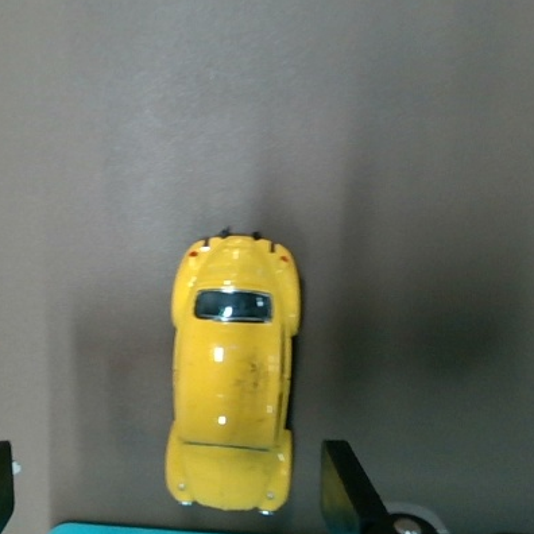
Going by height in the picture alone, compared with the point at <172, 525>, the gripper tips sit higher.
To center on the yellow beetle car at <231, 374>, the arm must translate right.
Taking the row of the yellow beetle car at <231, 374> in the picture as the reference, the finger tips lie below it.
